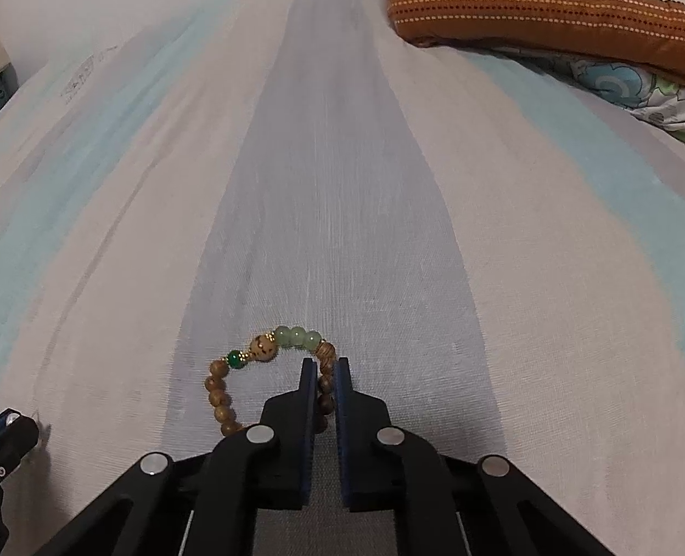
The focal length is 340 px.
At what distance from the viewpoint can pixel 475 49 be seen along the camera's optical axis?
441mm

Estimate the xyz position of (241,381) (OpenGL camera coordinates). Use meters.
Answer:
(-0.044, -0.046, -0.140)

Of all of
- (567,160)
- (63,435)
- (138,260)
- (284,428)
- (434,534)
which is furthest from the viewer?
(567,160)

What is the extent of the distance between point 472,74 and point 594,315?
0.360 m

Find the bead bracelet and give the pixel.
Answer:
(265, 363)

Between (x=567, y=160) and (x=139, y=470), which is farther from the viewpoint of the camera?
(x=567, y=160)

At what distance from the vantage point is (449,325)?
15.5 centimetres

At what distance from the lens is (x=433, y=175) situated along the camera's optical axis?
22.6cm

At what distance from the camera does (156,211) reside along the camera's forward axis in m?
0.217

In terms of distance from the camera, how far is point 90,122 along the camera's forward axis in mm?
360

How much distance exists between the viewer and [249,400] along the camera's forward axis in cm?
13.5

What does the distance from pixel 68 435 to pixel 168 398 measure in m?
0.069

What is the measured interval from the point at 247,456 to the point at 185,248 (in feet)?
0.510

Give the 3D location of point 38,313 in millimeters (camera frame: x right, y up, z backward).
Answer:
(-213, -24, -165)

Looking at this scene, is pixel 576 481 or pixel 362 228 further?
pixel 362 228

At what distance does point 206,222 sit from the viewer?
0.205 m

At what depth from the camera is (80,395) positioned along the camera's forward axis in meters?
0.133

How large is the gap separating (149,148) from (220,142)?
0.084 m
